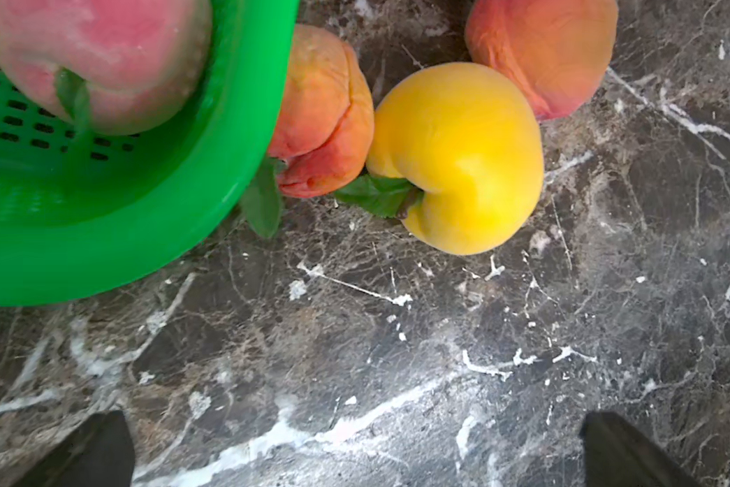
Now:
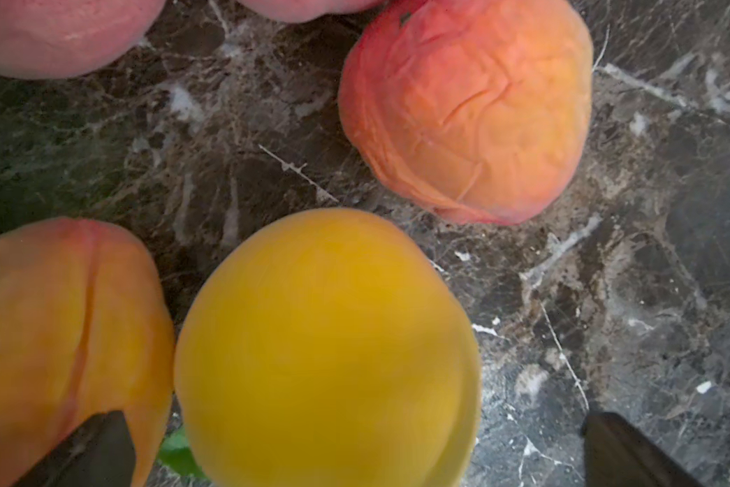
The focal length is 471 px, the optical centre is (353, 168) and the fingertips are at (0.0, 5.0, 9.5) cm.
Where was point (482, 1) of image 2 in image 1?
out of view
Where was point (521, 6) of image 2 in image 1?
out of view
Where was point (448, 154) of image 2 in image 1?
[545, 47]
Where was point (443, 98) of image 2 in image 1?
[552, 11]
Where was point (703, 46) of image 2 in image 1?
[660, 72]
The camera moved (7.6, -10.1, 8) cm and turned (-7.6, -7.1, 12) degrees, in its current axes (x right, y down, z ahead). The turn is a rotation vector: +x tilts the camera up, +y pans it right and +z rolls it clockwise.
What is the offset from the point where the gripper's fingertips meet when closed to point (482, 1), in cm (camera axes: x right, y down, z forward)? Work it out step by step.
Same point in image 1: out of view, so can't triangulate
Depth by eye ≈ 11.5 cm
Right of the camera ≈ 3.2 cm
Down from the camera ≈ -3.8 cm
From the fingertips = (right, down, depth) − fingertips = (3.2, -3.8, 11.5) − (0.0, 5.0, 9.5) = (3.2, -8.8, 2.0) cm
If I closed now, would that point be between the fingertips? no
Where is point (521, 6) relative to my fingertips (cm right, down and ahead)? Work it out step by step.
Same point in image 1: out of view, so can't triangulate
Depth by eye ≈ 11.5 cm
Right of the camera ≈ 4.1 cm
Down from the camera ≈ -3.7 cm
From the fingertips = (right, down, depth) − fingertips = (4.1, -3.7, 11.5) − (0.0, 5.0, 9.5) = (4.1, -8.7, 2.0) cm
If I closed now, would that point be between the fingertips? no
